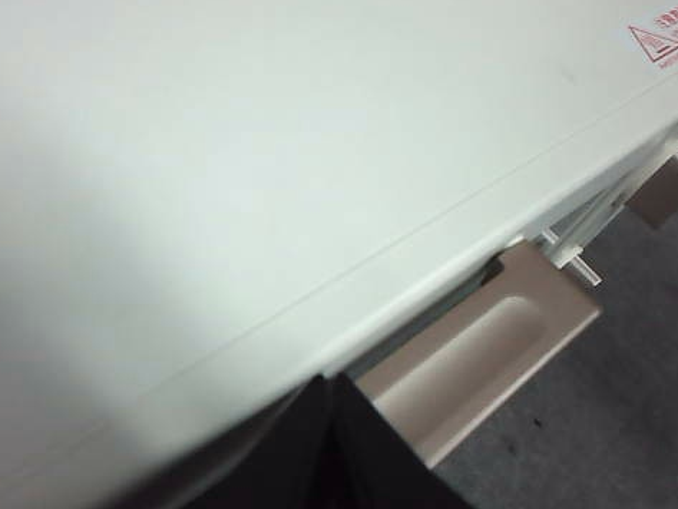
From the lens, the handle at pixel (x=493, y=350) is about 14.6 cm away.
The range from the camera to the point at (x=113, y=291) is 11.9 cm.
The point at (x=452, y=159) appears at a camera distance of 15.6 cm.
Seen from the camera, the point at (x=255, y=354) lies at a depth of 11.9 cm.
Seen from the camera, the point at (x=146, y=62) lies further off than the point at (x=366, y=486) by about 6.8 cm.
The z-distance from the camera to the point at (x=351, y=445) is 9.3 cm.
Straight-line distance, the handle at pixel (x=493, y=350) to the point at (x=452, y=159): 4.6 cm.
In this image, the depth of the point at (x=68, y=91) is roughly 14.1 cm.
